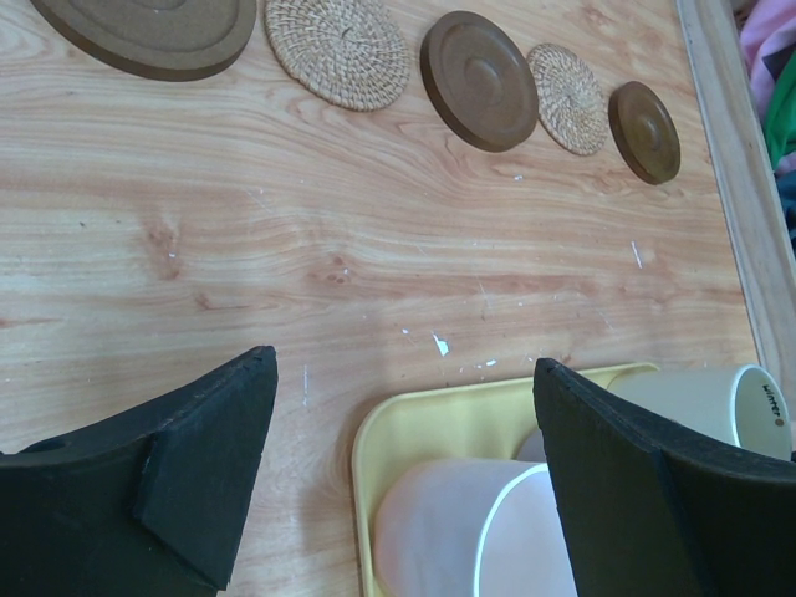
what's the side-to-side gap from the fingers to the pink cup at <462, 535> right by 0.9 inches
